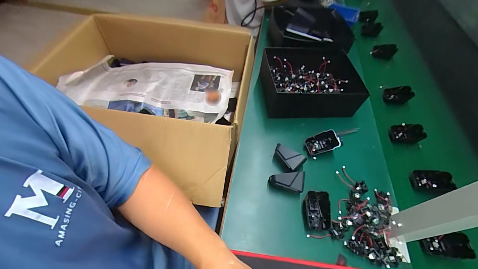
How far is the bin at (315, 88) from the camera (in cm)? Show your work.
Edges: (260, 84), (364, 84)
Real size ≈ 28.4 cm
Size in pixels = 364 - 260 = 104 px
Focal length ≈ 220 px
Distance from the camera = focal length * real size / size in pixels = 220 * 28.4 / 104 = 60.1 cm
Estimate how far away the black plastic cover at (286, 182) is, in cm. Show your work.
Edges: (267, 182), (304, 182)
Real size ≈ 7.5 cm
Size in pixels = 304 - 267 = 37 px
Distance from the camera = focal length * real size / size in pixels = 220 * 7.5 / 37 = 44.6 cm
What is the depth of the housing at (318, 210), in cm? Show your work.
Edges: (315, 191), (315, 231)
Real size ≈ 7.7 cm
Size in pixels = 231 - 191 = 40 px
Distance from the camera = focal length * real size / size in pixels = 220 * 7.7 / 40 = 42.4 cm
